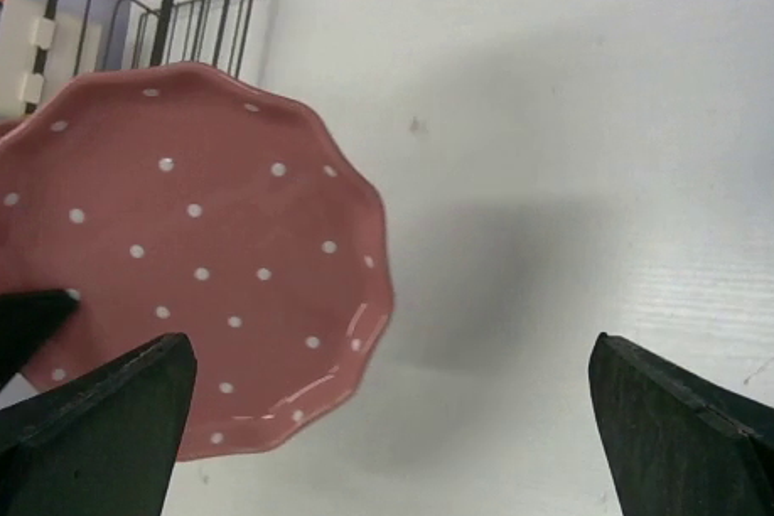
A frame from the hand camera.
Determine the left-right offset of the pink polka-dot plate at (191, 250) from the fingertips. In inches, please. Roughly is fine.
left: 4 inches

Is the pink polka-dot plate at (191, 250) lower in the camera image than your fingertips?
no

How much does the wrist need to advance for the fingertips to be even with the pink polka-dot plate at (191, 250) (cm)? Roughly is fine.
13 centimeters

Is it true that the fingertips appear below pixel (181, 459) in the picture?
no

